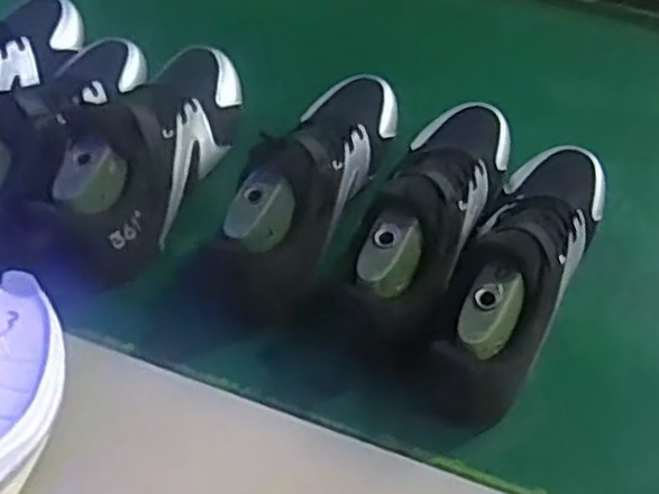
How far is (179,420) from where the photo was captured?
0.535m

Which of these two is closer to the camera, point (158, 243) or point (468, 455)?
point (468, 455)

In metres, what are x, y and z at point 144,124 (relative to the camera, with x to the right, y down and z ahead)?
(-0.144, -0.099, 0.656)

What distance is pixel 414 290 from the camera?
561mm

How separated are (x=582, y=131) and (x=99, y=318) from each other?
0.430 m

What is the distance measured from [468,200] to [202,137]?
10.09 inches

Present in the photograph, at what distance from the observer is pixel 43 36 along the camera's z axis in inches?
31.92

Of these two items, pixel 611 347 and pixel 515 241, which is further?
pixel 611 347

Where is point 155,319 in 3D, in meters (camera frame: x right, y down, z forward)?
(-0.133, 0.056, 0.650)

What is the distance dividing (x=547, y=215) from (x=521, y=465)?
0.190 meters

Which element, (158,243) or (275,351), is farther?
(158,243)

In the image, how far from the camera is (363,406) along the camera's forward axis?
0.572 meters

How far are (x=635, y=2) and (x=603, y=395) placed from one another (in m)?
0.465

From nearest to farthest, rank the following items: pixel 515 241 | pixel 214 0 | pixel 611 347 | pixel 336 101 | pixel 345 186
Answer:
pixel 515 241, pixel 611 347, pixel 345 186, pixel 336 101, pixel 214 0

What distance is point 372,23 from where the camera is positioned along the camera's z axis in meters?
0.854

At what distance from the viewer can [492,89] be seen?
2.428 feet

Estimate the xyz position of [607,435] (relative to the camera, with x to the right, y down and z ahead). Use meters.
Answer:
(0.204, 0.139, 0.545)

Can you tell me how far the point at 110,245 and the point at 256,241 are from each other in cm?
13.1

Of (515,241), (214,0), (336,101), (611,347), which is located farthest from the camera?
(214,0)

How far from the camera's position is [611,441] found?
54.2 cm

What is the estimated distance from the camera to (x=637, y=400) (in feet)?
1.776

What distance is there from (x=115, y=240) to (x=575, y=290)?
36.4 centimetres

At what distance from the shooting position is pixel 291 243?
23.77 inches
